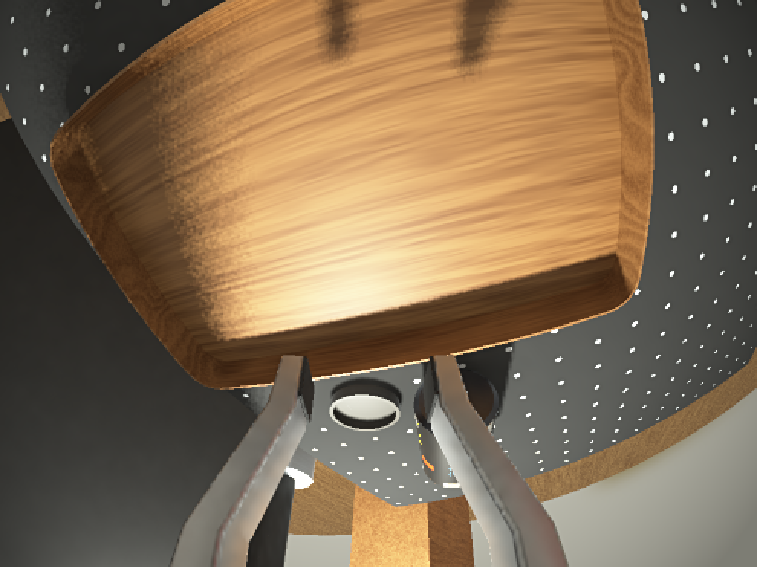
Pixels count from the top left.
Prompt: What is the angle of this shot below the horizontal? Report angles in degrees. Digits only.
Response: 54

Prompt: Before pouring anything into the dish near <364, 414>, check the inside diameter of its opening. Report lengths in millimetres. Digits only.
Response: 58

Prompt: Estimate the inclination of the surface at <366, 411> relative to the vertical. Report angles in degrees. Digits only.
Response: 90

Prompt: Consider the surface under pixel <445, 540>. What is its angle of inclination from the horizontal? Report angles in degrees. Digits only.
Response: 90

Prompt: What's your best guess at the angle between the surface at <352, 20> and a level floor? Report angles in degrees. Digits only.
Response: 0

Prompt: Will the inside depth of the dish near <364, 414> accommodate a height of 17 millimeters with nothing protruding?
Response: No.

